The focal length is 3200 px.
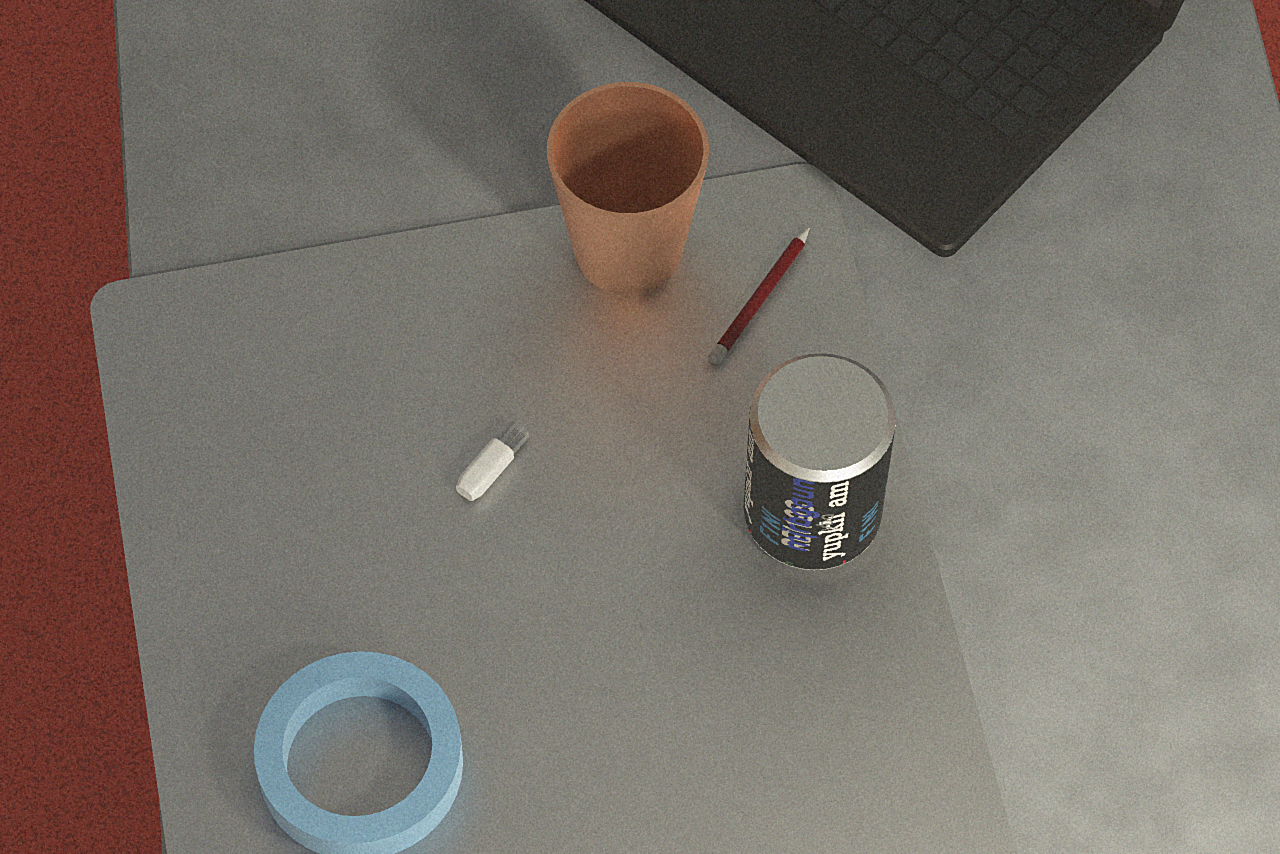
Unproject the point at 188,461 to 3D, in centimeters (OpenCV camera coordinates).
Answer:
(-24.4, 1.9, 172.9)

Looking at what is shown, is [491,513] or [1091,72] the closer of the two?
[491,513]

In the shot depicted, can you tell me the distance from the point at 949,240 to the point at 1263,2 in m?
1.148

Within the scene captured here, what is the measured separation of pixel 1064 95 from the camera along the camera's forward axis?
1831 millimetres

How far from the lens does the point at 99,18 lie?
111.21 inches

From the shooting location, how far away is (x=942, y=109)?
1826 mm

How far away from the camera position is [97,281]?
8.847ft

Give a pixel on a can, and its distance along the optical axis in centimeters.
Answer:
[818,460], 160.5 centimeters

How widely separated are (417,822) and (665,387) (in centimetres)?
29.2

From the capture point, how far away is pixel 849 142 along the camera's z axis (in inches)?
71.47

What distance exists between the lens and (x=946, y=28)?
1853 mm

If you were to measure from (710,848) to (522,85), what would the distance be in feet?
1.572

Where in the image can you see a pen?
(758, 298)

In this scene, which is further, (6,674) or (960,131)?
(6,674)

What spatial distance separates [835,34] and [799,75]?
0.117ft

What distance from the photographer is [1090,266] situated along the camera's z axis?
179.0 cm

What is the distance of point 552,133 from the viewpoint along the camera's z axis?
1.709 meters

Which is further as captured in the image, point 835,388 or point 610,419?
point 610,419

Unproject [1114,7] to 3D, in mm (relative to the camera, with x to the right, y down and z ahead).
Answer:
(275, -243, 1858)
